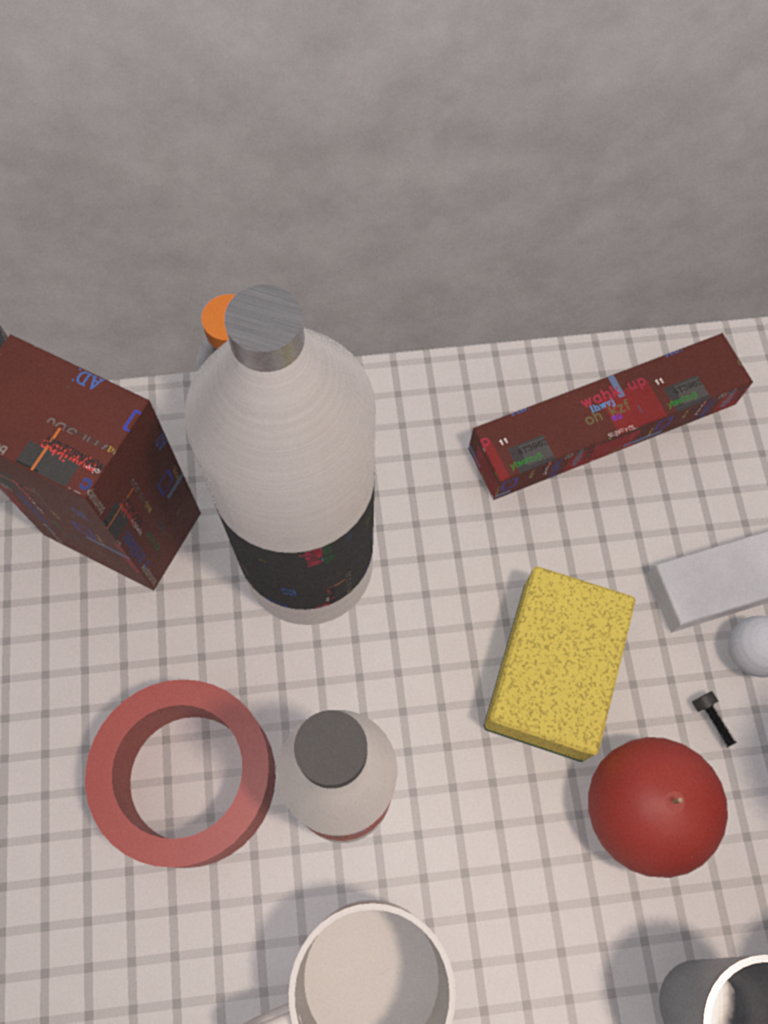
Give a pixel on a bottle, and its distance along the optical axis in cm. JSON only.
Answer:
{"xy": [336, 772], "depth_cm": 39.2}

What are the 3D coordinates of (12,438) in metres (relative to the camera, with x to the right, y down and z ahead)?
(-0.193, -0.038, 0.505)

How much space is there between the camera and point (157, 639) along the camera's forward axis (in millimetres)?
644

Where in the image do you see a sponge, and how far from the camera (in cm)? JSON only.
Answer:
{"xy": [560, 665], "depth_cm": 60.1}

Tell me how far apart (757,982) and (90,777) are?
0.39 meters

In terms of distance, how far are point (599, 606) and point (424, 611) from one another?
0.381 feet

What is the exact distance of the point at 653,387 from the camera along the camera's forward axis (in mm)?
676

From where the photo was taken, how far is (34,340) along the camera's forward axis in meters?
0.99

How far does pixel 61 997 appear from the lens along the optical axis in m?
0.57

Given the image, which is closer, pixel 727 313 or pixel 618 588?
pixel 618 588

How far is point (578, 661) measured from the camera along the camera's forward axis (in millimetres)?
603

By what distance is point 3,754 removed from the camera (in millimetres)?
617

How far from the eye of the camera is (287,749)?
1.556 ft

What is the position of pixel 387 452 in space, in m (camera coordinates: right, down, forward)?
(0.002, -0.043, 0.695)

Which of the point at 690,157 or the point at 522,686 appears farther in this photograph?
the point at 690,157

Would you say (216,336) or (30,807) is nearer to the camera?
(216,336)

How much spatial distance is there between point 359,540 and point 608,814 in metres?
0.21

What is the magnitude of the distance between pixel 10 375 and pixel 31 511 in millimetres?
116

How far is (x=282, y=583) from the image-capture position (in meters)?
0.56
